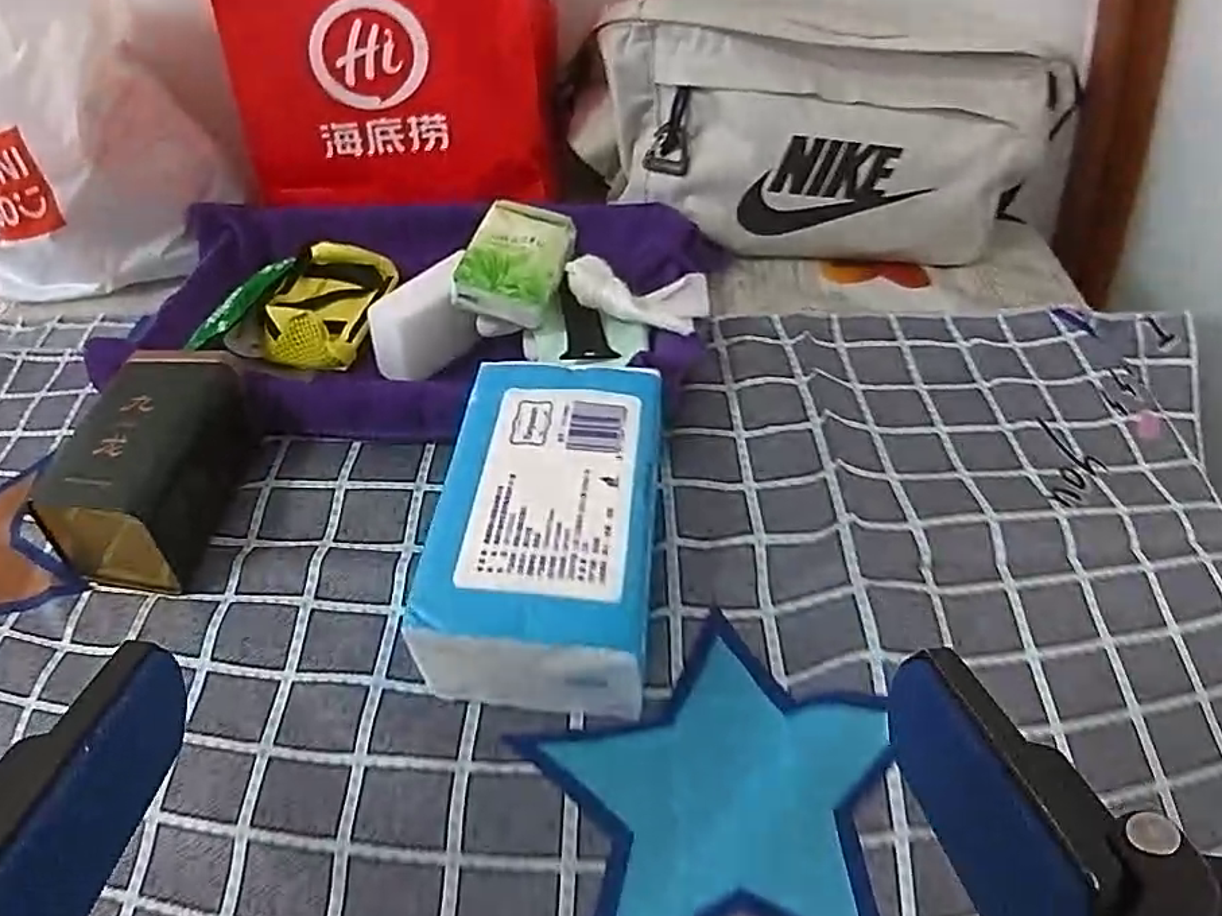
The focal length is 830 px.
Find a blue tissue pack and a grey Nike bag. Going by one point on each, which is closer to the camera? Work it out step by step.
Blue tissue pack: pixel (524, 610), depth ≈ 30.1 cm
Grey Nike bag: pixel (840, 136), depth ≈ 51.5 cm
Comparison: 30.1 < 51.5
Closer to the camera: blue tissue pack
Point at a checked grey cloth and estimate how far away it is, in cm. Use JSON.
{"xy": [345, 913], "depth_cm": 26.5}
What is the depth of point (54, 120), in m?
0.477
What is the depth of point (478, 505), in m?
0.340
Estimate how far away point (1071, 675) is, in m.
0.305
